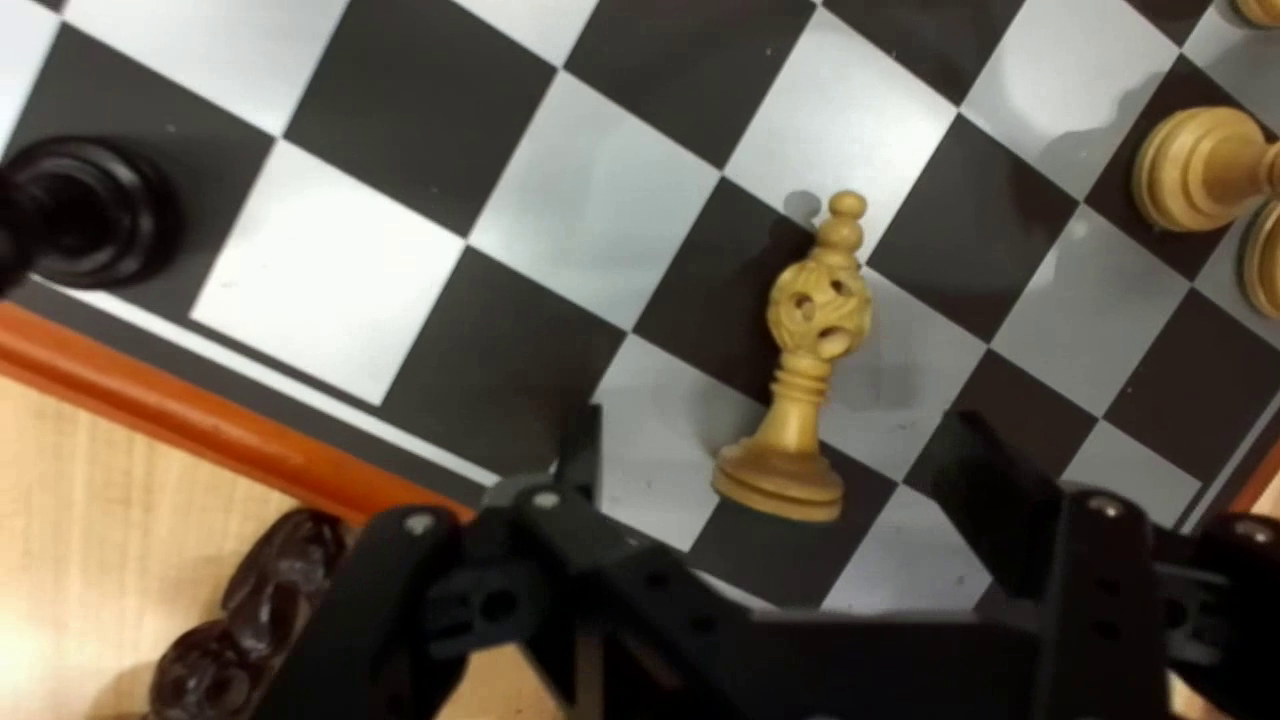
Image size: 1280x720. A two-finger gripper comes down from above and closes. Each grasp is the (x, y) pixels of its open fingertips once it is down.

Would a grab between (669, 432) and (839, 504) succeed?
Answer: Yes

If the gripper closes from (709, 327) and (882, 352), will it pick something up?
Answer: Yes

